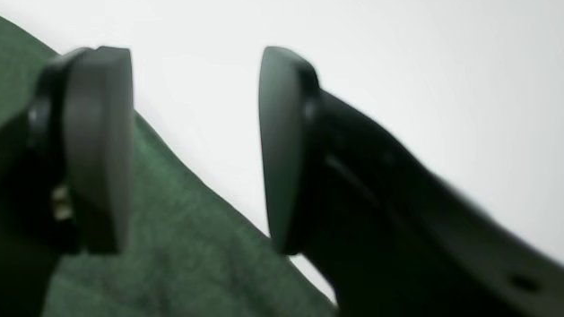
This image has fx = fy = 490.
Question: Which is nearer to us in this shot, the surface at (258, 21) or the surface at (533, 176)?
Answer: The surface at (533, 176)

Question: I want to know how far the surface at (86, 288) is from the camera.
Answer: 307 millimeters

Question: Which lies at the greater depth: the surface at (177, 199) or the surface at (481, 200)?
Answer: The surface at (177, 199)

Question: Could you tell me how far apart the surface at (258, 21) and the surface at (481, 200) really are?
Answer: 159 millimeters

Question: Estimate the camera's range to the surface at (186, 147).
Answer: 304 millimeters

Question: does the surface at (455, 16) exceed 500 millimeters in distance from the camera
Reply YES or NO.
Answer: NO

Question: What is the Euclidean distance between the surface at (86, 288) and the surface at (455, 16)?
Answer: 269 millimeters

